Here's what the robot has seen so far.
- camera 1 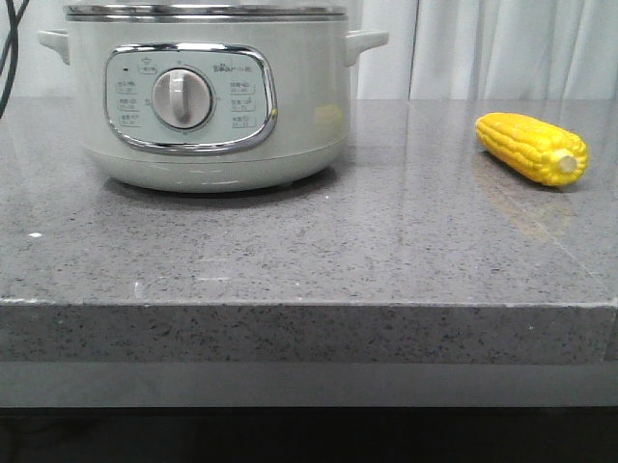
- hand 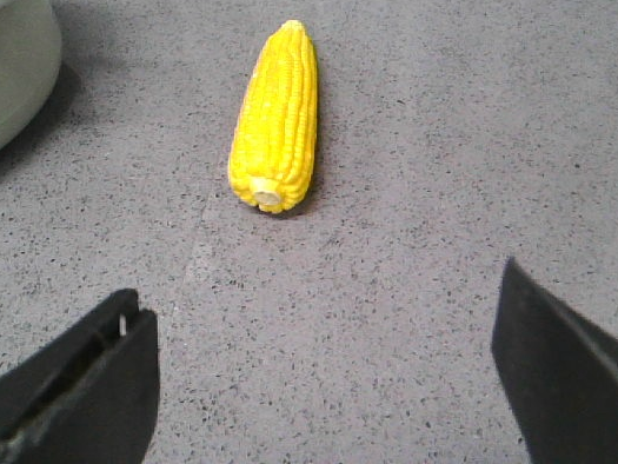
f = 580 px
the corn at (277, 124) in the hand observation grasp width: 0.052 m
